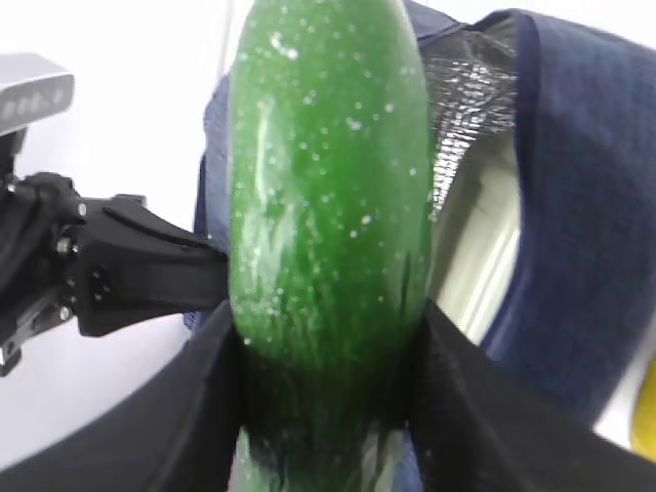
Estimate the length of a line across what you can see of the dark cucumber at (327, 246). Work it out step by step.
Actual size ≈ 3.6 cm
Edges: (231, 246), (429, 246)
Size in pixels = 429 - 231 = 198 px
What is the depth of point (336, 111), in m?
0.076
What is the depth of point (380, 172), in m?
0.079
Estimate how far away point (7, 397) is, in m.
0.672
